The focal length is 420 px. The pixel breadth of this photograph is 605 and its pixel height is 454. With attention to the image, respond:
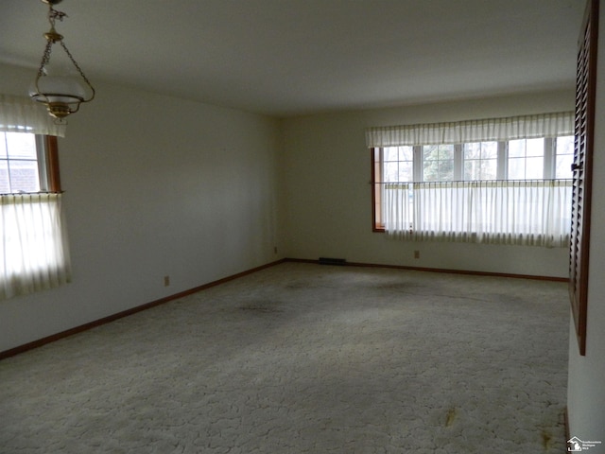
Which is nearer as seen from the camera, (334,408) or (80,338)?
(334,408)

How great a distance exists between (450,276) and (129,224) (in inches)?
159

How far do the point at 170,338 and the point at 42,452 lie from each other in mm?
1549

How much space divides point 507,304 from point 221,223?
140 inches

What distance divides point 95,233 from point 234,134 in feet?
8.04

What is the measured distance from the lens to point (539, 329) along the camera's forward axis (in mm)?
3643

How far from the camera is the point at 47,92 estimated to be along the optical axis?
212 centimetres

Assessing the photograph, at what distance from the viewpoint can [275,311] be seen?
4379 millimetres

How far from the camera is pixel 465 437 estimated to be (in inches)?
87.0

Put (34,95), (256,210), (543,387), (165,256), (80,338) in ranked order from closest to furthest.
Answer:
1. (34,95)
2. (543,387)
3. (80,338)
4. (165,256)
5. (256,210)

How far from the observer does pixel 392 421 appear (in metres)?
2.37

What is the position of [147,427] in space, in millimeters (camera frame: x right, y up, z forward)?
(-863, -1117, 2371)

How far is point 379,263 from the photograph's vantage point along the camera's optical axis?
636 cm

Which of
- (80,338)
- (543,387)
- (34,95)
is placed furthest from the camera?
(80,338)

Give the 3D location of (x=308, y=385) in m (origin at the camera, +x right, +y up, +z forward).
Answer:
(0.04, -1.04, 2.79)

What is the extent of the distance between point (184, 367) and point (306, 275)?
3.02 meters

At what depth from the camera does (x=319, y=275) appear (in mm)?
5945

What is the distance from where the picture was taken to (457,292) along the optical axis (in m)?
4.88

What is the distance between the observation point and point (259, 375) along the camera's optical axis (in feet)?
9.71

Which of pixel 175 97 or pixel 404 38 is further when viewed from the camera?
pixel 175 97

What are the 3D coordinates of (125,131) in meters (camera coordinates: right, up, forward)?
(-1.81, 0.97, 4.34)

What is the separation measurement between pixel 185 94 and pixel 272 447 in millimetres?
3841

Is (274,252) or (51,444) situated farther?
(274,252)
